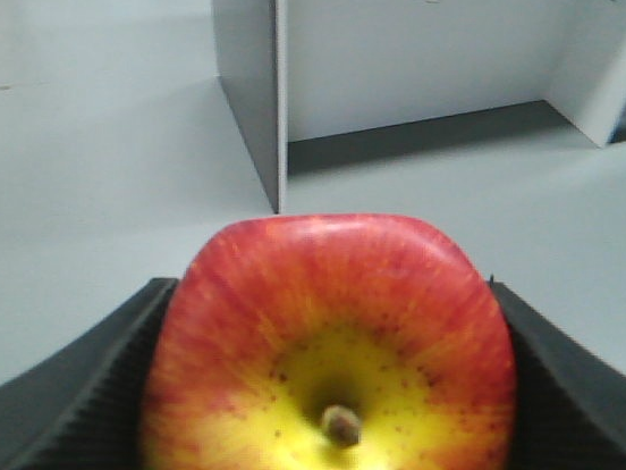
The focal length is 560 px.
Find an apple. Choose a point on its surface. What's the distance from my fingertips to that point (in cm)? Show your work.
Where the fingertips would meet: pixel (332, 318), depth ≈ 12.0 cm
Apple: pixel (329, 342), depth ≈ 9.8 cm
Forward = object depth - fingertip depth = 9.8 - 12.0 = -2.2 cm
Right of the fingertips ≈ 0.0 cm
Down from the fingertips ≈ -0.1 cm
Distance = √(forward² + right² + down²) = √((-2.2)² + 0.0² + (-0.1)²) = 2.2 cm
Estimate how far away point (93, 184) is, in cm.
163.9
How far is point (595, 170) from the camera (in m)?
1.808
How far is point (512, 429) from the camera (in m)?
0.073
